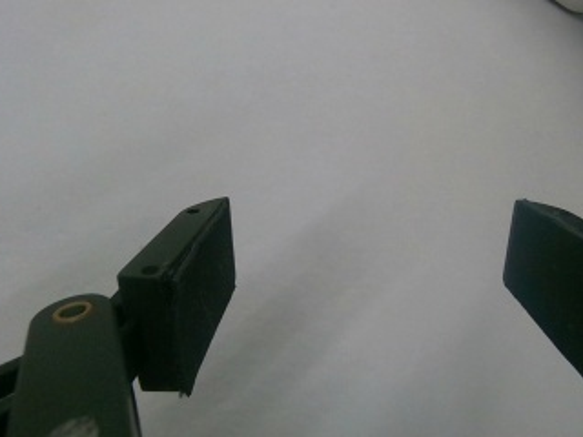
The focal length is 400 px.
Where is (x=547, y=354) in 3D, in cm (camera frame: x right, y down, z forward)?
(10.9, 5.8, 15.7)

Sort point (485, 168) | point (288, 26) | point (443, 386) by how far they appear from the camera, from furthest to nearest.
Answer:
point (288, 26)
point (485, 168)
point (443, 386)

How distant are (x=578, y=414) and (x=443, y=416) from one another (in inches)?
2.36

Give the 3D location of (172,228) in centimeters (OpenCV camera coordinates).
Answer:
(-2.5, 0.2, 8.5)

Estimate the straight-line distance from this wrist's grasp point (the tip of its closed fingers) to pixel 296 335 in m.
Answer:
0.058

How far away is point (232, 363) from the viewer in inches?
5.48

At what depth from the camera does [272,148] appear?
186 mm

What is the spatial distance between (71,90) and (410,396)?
7.52 inches

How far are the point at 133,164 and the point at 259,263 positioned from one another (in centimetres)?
6.7

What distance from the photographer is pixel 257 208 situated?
0.170 m

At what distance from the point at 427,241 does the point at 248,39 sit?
0.145m

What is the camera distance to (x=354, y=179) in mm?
185

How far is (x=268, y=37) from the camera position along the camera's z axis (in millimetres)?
223

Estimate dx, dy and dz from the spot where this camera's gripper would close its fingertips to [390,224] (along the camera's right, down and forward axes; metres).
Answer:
(0.024, 0.001, 0.066)

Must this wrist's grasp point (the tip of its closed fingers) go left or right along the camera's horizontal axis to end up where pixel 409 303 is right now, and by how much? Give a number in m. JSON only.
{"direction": "right", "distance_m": 0.028}

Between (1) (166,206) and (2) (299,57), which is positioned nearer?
(1) (166,206)

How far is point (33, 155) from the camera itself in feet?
0.544

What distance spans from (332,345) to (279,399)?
0.088ft

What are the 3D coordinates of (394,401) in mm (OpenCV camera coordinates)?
(37, 67, 140)

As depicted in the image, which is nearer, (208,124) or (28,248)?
(28,248)

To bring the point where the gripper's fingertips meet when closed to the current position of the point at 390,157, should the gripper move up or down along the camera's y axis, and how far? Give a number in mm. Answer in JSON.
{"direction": "up", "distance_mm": 33}

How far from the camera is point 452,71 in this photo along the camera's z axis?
0.776ft

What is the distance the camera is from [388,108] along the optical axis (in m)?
0.211

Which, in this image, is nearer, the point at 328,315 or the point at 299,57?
the point at 328,315

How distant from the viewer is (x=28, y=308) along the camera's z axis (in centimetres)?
13.9

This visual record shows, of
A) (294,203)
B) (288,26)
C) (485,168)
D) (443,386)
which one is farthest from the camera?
(288,26)

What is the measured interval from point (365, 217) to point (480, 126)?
10.0 cm
